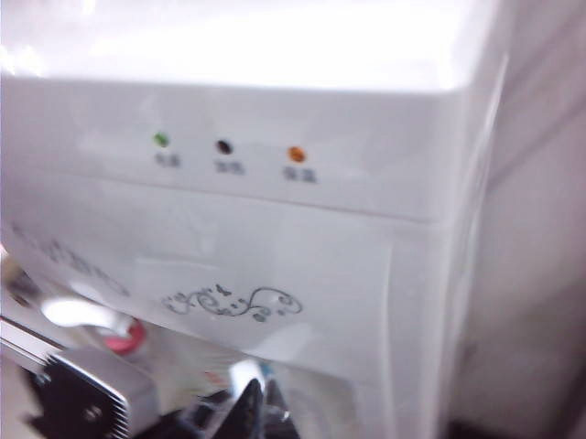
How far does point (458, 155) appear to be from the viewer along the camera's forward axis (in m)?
0.104

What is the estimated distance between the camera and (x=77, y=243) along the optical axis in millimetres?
217

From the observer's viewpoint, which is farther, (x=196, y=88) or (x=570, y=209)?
(x=570, y=209)

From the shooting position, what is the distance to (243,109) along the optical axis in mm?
114

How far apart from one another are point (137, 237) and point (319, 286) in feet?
0.280

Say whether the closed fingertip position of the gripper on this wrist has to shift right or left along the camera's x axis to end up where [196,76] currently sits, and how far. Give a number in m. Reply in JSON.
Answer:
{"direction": "left", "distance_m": 0.019}

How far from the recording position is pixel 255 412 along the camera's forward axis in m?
0.087

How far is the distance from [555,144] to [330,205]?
1.164 ft

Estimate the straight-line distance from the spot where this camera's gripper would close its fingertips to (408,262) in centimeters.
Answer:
5.9

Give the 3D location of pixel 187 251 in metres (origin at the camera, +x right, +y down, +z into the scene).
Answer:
(-0.046, 0.014, 0.174)

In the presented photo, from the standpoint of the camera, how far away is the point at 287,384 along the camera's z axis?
0.253 metres

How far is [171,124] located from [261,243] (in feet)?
0.167

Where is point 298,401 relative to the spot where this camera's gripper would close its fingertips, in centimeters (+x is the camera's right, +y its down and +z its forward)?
(0.9, 7.7, 16.4)

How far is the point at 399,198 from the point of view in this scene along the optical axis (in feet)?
0.370

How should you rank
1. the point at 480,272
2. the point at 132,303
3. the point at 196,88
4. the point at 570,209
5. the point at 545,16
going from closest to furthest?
the point at 196,88
the point at 132,303
the point at 545,16
the point at 570,209
the point at 480,272

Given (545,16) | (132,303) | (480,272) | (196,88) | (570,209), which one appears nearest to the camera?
(196,88)

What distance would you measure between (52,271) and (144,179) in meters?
0.156

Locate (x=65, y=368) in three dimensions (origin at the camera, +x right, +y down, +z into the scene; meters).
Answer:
(-0.119, 0.077, 0.214)

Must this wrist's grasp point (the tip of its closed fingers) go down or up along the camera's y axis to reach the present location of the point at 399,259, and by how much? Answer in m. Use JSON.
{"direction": "up", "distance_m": 0.024}

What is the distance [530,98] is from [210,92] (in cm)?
35.1

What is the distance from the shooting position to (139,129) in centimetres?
13.6

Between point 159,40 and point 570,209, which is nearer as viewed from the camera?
point 159,40

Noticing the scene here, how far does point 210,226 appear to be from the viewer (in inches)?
6.12

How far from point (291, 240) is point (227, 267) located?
0.040 metres

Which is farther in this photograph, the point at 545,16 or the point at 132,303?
the point at 545,16

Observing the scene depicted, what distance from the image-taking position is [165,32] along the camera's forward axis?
13.5 centimetres

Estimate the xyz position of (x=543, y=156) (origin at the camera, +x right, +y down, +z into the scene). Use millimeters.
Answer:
(234, -59, 400)
